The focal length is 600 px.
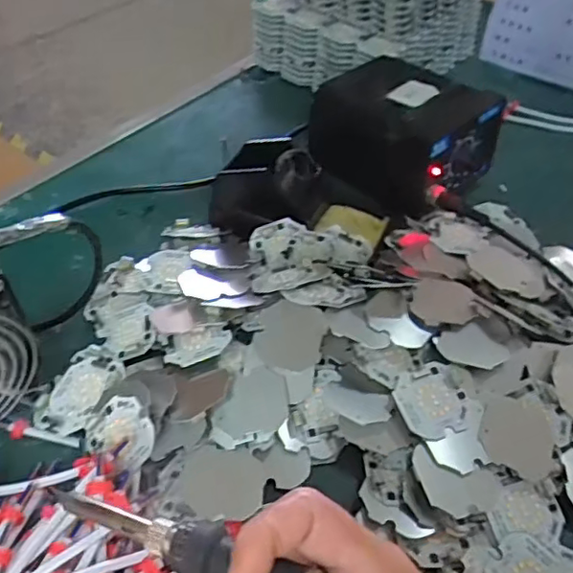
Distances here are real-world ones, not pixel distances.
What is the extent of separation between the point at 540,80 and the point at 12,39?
2.265 m

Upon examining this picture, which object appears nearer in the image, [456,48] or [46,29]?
[456,48]

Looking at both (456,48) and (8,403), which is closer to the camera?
(8,403)

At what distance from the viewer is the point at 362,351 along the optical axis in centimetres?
40.0

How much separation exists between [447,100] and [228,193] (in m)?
0.211

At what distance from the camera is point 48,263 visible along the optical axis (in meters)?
0.490

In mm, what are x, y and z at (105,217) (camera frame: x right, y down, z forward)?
(-164, -63, 539)

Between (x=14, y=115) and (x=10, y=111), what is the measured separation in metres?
0.033

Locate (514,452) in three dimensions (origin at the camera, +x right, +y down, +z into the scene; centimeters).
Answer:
(14.3, 10.4, 37.4)

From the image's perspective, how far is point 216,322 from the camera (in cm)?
41.2

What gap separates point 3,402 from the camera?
384 mm

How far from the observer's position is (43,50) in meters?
2.149

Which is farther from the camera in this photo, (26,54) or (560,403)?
(26,54)

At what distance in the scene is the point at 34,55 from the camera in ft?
6.998

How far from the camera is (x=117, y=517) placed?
0.237m

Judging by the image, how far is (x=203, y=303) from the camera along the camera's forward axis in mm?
411

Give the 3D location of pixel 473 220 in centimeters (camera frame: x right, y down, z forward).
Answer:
(15.8, -5.5, 50.3)

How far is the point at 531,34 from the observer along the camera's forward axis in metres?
0.706

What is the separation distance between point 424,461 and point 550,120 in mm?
466

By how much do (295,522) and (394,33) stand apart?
53.5 cm

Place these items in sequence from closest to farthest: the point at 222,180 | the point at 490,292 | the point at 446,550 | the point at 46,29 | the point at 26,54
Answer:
the point at 446,550
the point at 490,292
the point at 222,180
the point at 26,54
the point at 46,29

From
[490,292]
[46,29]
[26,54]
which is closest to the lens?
[490,292]

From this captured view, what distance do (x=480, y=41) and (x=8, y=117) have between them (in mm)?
1619
